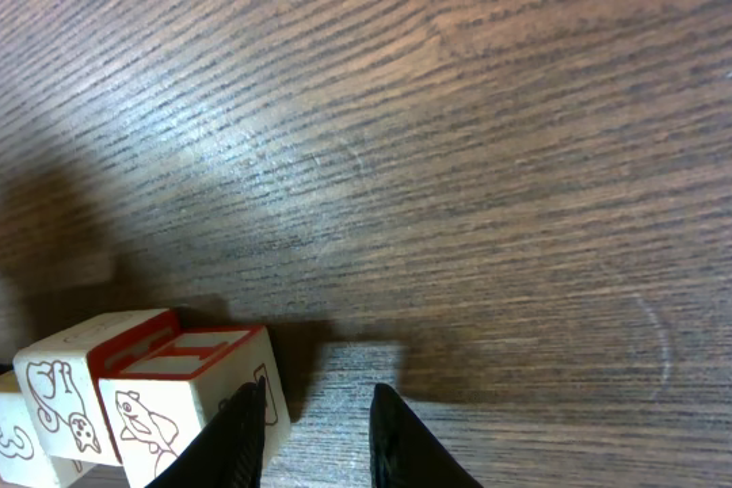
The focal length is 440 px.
**What planar nudge makes the fingers point straight at the pale wooden cube at <30, 468>? Reply in plain English.**
Needs 0.081 m left and 0.039 m down to point at the pale wooden cube at <30, 468>.

**How far ahead of your fingertips is the pale wooden cube at <30, 468>, counting only the way the gripper faces? Tell me briefly.**
Around 0.014 m forward.

